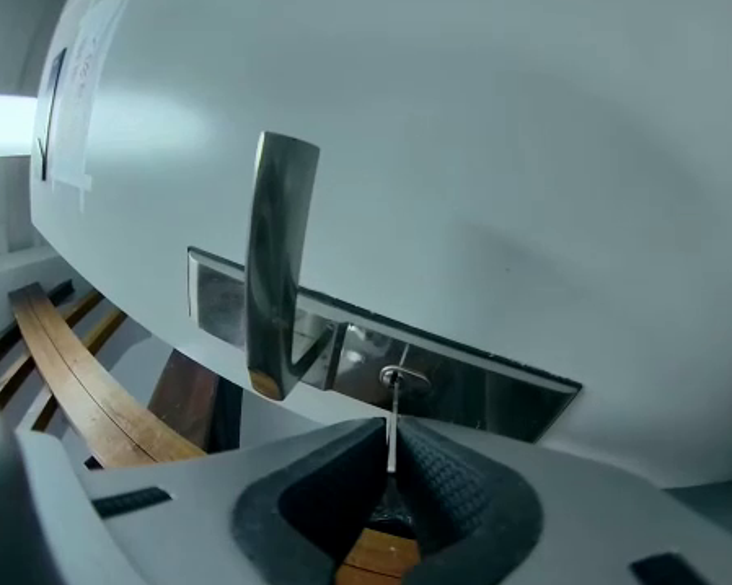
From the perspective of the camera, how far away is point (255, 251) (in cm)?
8.9

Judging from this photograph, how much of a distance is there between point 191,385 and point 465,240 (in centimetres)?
92.0

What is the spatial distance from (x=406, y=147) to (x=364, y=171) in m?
0.03

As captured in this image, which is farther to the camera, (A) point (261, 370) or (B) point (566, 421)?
(B) point (566, 421)

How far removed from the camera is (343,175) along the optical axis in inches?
5.66

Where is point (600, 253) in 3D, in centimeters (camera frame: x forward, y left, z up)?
(11.3, -14.4, 2.6)

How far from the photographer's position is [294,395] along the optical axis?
0.22 m

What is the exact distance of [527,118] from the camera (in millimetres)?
104

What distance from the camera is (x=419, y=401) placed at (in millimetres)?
177

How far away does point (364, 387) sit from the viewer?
0.608 ft

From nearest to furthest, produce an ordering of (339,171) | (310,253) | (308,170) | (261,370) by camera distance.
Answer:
(308,170), (261,370), (339,171), (310,253)

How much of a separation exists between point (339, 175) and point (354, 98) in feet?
0.16

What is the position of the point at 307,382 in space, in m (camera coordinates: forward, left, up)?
(0.201, 0.051, -0.076)

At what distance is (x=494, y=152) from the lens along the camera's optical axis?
116 mm

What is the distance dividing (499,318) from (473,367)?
0.04 m

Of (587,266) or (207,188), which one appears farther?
(207,188)

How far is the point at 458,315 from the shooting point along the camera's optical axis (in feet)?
0.50

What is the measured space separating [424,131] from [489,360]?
6.04 inches

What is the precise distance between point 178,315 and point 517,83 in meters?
0.34

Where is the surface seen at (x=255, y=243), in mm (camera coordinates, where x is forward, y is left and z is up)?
(88, 41, 18)

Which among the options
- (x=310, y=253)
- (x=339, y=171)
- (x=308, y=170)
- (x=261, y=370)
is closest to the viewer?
(x=308, y=170)

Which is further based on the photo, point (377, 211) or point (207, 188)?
point (207, 188)

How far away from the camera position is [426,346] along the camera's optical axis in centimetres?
16.1
